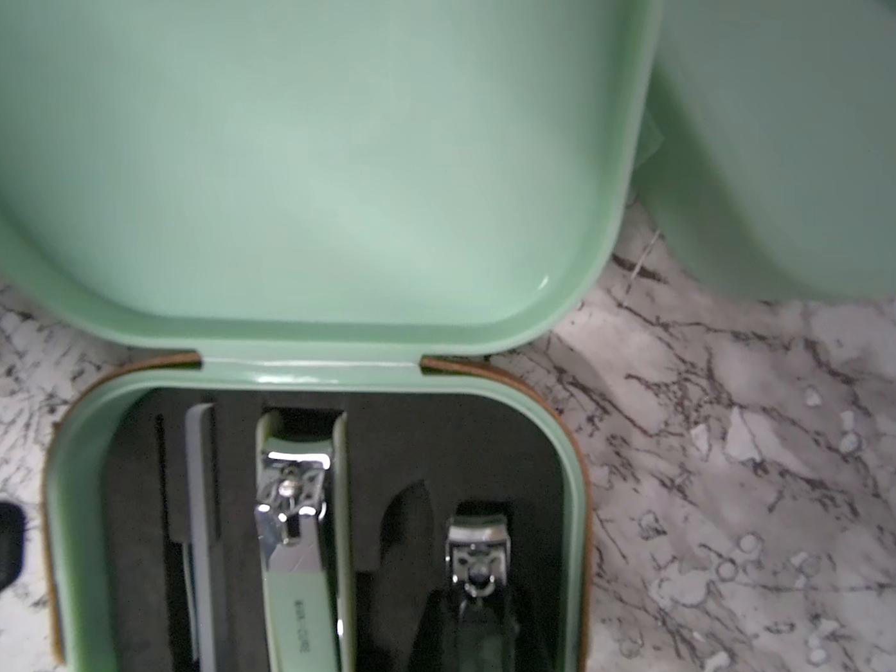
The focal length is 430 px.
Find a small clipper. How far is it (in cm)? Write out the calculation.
Position in the image: (294, 507)
Edges: (265, 605), (335, 602)
Size in pixels = sqrt((335 - 265)^2 + (605 - 602)^2) = 70 px
Real size ≈ 1.5 cm
Distance = focal length * real size / size in pixels = 430 * 1.5 / 70 = 9.2 cm
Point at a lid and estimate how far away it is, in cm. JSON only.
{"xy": [340, 178], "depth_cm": 6.3}
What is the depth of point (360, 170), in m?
0.063
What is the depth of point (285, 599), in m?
0.093
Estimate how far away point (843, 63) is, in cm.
7.1
